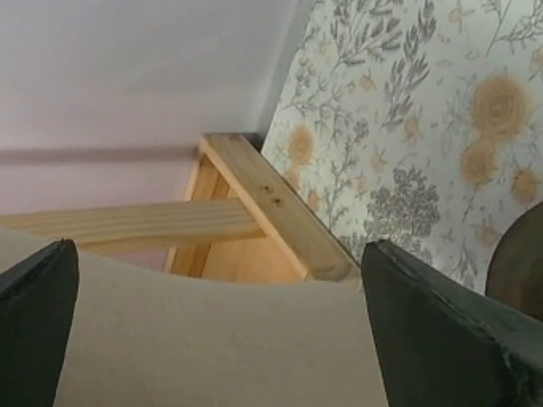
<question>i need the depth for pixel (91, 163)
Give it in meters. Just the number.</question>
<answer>0.620</answer>
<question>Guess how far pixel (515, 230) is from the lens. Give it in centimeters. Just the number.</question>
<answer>40.4</answer>
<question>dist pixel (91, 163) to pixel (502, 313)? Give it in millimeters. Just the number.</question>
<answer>567</answer>
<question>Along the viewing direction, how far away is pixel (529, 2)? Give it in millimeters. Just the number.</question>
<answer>407</answer>
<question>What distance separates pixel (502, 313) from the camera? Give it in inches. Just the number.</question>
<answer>3.9</answer>
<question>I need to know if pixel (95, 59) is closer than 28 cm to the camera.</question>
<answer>no</answer>
